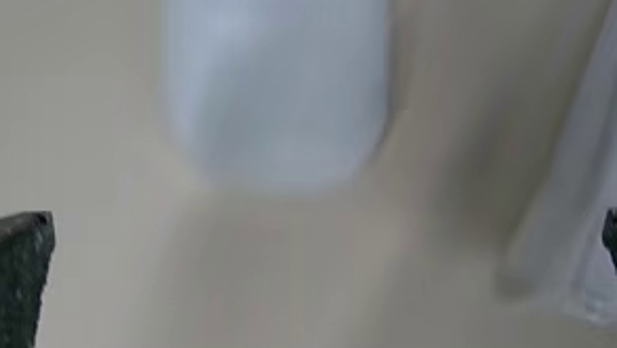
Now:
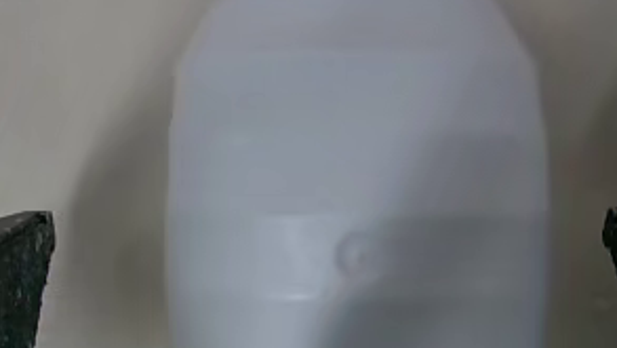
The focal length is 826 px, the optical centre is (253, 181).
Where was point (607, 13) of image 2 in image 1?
out of view
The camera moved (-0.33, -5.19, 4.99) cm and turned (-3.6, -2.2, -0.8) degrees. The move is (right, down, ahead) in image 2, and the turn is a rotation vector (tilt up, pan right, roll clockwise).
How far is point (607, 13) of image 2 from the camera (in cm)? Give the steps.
Match in image 1: out of view, so can't triangulate
Depth by eye ≈ 10.6 cm
